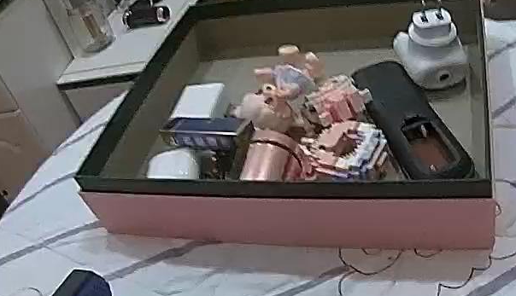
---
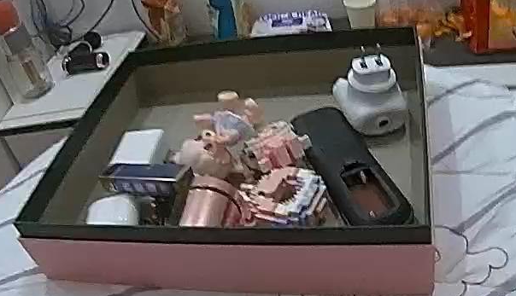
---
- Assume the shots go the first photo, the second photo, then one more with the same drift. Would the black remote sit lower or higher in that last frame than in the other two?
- lower
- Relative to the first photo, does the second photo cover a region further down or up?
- up
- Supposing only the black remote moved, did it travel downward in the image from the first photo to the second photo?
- yes
